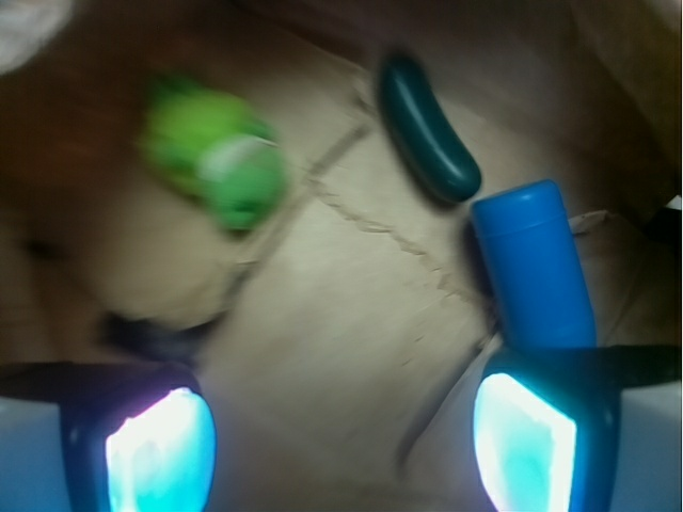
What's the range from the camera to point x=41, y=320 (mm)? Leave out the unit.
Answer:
159
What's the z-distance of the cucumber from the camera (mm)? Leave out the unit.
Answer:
148
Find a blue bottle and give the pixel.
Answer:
x=534, y=267
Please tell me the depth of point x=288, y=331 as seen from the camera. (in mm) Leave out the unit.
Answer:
160
